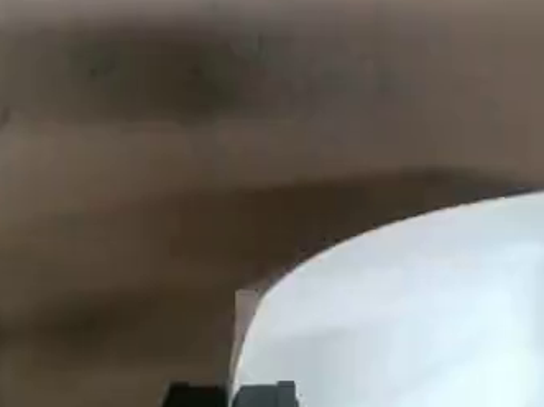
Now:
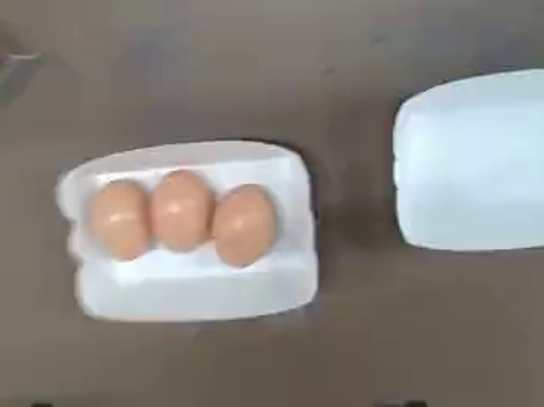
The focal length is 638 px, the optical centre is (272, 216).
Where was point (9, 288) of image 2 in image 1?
out of view
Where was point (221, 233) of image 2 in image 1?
out of view
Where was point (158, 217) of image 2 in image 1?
out of view
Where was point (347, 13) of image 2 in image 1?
[40, 7]
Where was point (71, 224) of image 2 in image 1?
out of view
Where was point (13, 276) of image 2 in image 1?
out of view
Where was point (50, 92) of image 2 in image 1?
out of view
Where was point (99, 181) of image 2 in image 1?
out of view
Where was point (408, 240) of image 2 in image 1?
out of view
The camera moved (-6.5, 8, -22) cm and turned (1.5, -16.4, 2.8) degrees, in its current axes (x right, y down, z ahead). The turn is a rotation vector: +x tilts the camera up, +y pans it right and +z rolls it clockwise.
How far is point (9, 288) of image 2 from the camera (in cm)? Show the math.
In image 1: out of view, so can't triangulate
Estimated depth ≈ 49.3 cm
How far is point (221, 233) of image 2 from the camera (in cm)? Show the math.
In image 1: out of view, so can't triangulate
Estimated depth ≈ 43.5 cm
